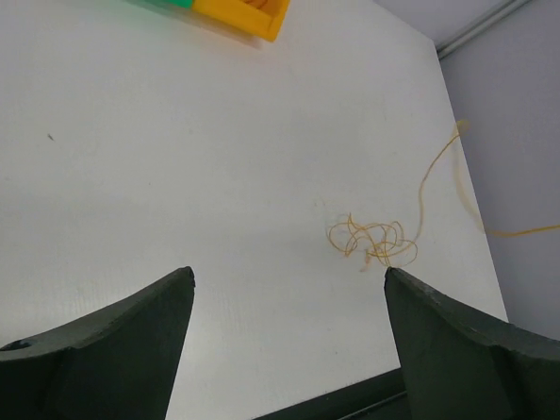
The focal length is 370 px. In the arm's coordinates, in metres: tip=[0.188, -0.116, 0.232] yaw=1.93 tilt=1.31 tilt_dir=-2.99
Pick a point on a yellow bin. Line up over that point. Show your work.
Yellow bin: at (259, 18)
Where the gripper would land: (132, 323)
Error right in the image ≈ 0.087 m
Error up in the image ≈ 0.374 m
Image right, in the arm's axes = (cos(yaw), sin(yaw)) = (cos(1.93), sin(1.93)) = (-0.352, 0.936)
Image up, in the arm's axes = (-sin(yaw), cos(yaw)) = (-0.936, -0.352)
Move = error right × image right + error up × image up = 0.087 × (-0.352, 0.936) + 0.374 × (-0.936, -0.352) = (-0.381, -0.050) m
Target = tip + move = (0.188, -0.116) + (-0.381, -0.050) = (-0.193, -0.166) m
Length of the move = √((-0.381)² + (-0.050)²) = 0.384 m
Lined up to begin with (within 0.02 m)? 0.384 ≥ 0.02, so no
